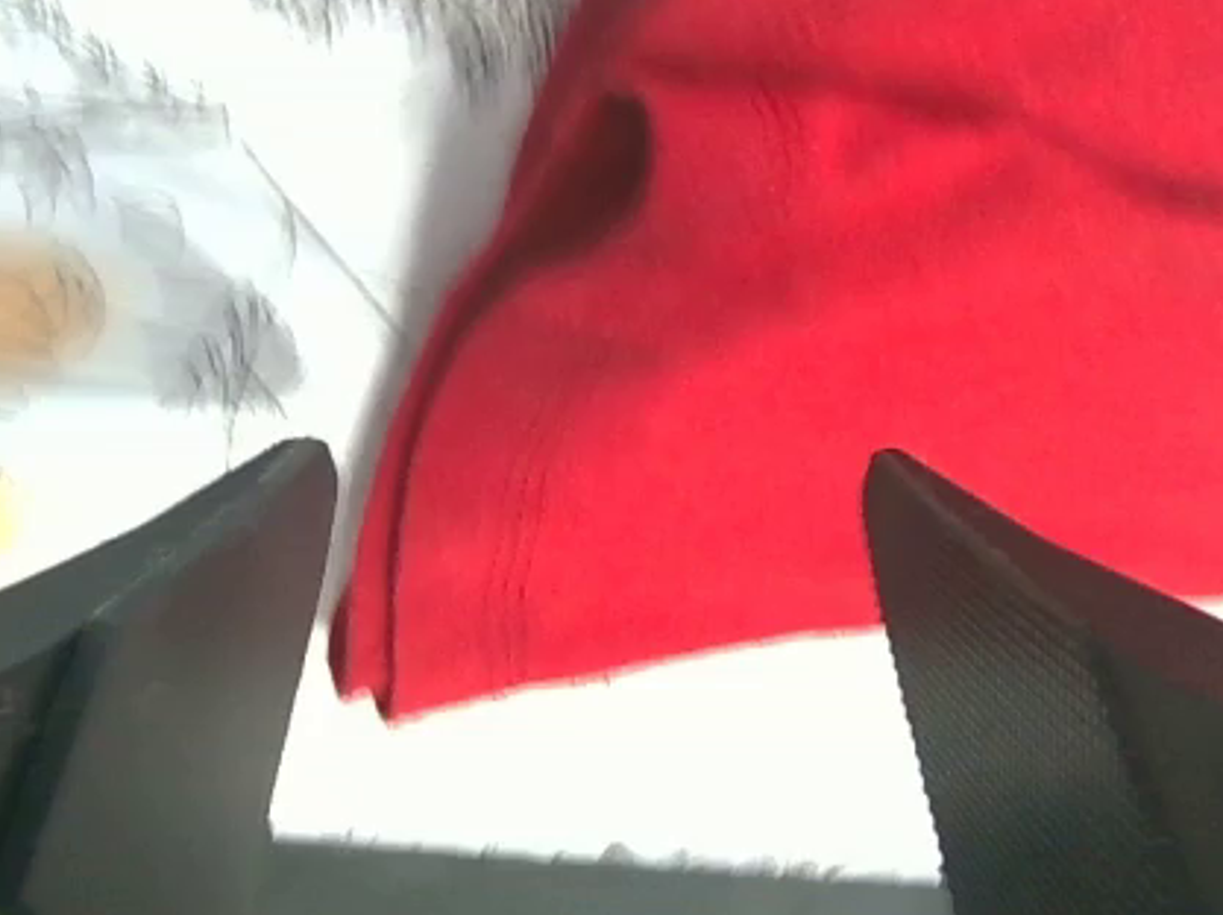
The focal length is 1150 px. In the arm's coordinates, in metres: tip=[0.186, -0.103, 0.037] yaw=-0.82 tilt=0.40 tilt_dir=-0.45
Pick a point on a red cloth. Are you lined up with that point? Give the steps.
Red cloth: pixel (1048, 109)
Where the gripper would land: (536, 359)
Error right in the image ≈ 0.075 m
Error up in the image ≈ 0.029 m
Image right, in the arm's axes = (cos(yaw), sin(yaw)) = (cos(-0.82), sin(-0.82)) = (0.682, -0.731)
Image up, in the arm's axes = (-sin(yaw), cos(yaw)) = (0.731, 0.682)
Move = error right * image right + error up * image up = 0.075 * (0.682, -0.731) + 0.029 * (0.731, 0.682) = (0.072, -0.035) m
Target = tip + move = (0.186, -0.103) + (0.072, -0.035) = (0.258, -0.138) m
Distance to move = sqrt(0.072^2 + (-0.035)^2) = 0.080 m
Lined up (within 0.02 m)? 0.080 >= 0.02, so no
